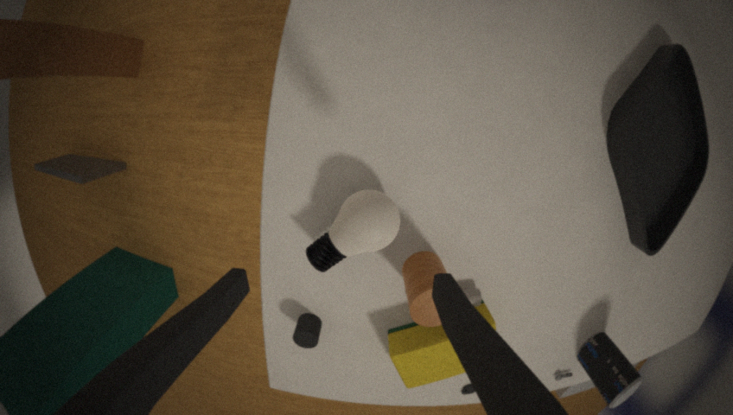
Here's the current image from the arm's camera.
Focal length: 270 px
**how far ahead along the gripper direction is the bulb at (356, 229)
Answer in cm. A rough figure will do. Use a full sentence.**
Measured along the approach axis, the fingertips are short of the bulb at (356, 229) by 6 cm.

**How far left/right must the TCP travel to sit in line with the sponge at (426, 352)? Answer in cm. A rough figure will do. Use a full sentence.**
Relative to the jaws, the side-to-side position of the sponge at (426, 352) is 7 cm right.

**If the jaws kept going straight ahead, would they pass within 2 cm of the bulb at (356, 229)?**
Yes.

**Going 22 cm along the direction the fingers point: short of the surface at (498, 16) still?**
No.

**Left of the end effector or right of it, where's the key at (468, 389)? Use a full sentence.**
The side of the gripper that the key at (468, 389) is on is the right.

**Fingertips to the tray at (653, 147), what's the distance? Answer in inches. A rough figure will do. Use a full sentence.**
The straight-line distance between the gripper tips and the tray at (653, 147) is 16 in.

